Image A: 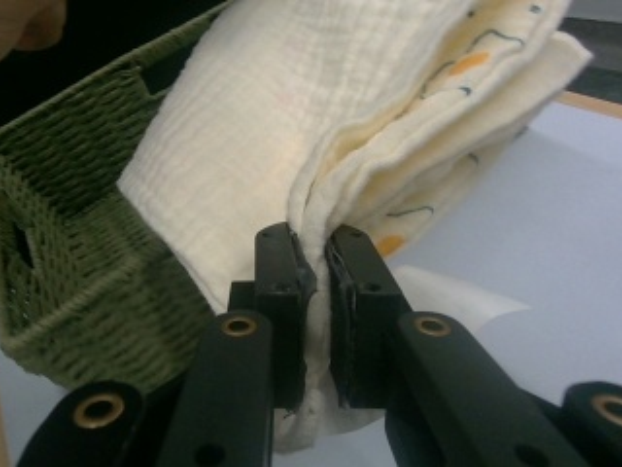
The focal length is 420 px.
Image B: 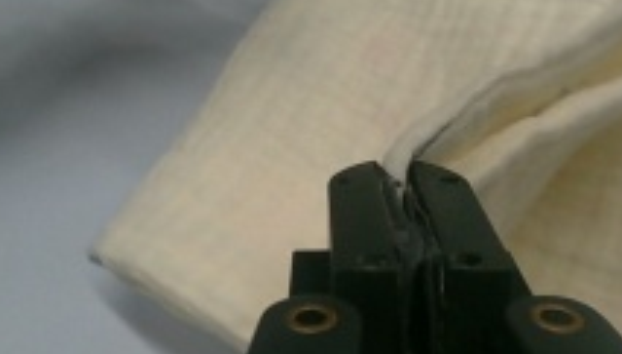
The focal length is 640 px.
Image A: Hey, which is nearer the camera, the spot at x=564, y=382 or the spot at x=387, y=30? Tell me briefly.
Should be the spot at x=387, y=30.
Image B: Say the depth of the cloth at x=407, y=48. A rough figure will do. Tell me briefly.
About 0.18 meters.
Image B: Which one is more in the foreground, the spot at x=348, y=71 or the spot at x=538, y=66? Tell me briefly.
Should be the spot at x=538, y=66.
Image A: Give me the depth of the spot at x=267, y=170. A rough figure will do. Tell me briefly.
0.14 meters or so.
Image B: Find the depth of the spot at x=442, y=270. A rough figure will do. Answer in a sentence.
It's about 0.08 meters away.
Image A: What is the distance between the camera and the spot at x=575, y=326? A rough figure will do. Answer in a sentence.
I'd say 0.25 meters.
